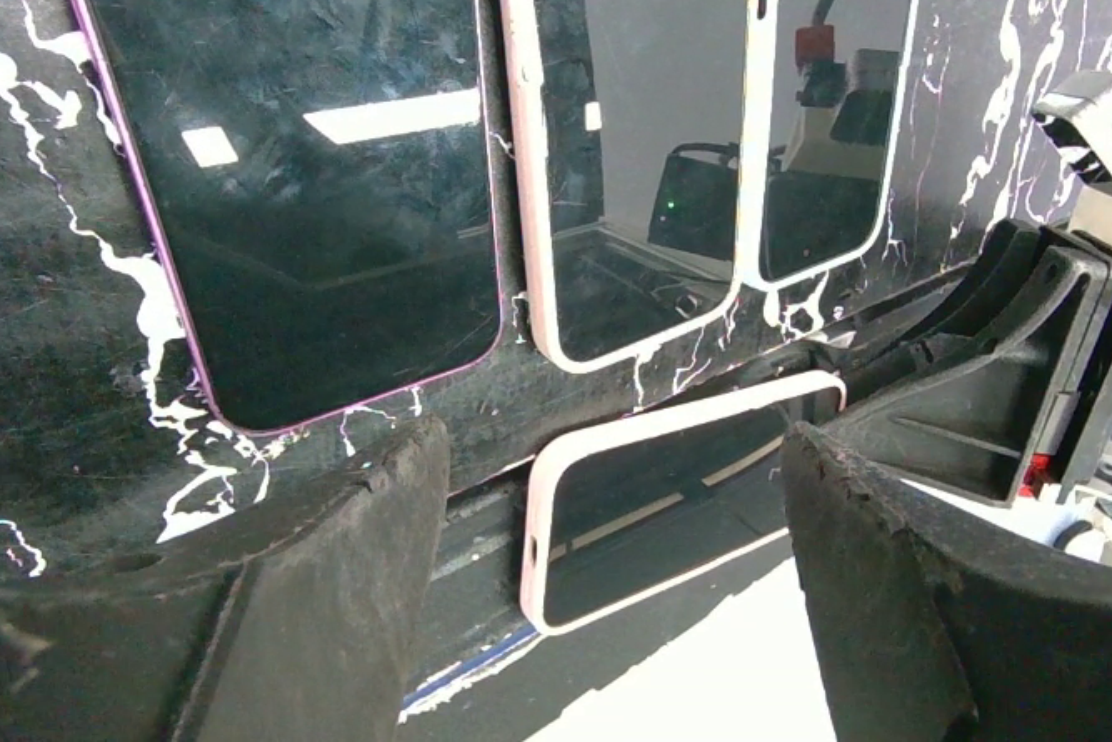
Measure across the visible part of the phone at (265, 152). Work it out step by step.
Physical size ≈ 7.4 cm
Endpoints: (140, 195), (488, 76)
Size in pixels = √((488 − 140)² + (195 − 76)²) = 368 px
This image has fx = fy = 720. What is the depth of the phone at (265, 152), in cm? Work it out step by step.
Depth = focal length × physical size ÷ size in pixels = 720 × 7.4 ÷ 368 = 14.5 cm
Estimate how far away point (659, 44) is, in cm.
18.4
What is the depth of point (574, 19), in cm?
16.7
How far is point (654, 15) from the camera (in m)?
0.18
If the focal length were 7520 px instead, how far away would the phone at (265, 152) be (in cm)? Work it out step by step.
Depth = focal length × physical size ÷ size in pixels = 7520 × 7.4 ÷ 368 = 151.2 cm
